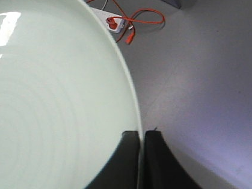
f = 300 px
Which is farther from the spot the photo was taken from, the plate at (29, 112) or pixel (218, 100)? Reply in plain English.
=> Of the plate at (29, 112) and pixel (218, 100), the more distant from the viewpoint is pixel (218, 100).
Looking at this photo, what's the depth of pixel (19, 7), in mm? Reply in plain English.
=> The range from the camera to pixel (19, 7) is 169 mm.
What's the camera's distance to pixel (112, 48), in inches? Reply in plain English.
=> Pixel (112, 48) lies at roughly 5.8 in from the camera.
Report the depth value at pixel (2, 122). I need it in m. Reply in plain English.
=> In camera coordinates, pixel (2, 122) has a depth of 0.168 m.
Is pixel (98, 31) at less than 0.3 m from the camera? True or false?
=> true
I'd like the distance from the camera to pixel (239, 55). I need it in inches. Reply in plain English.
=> The estimated depth of pixel (239, 55) from the camera is 43.6 in.
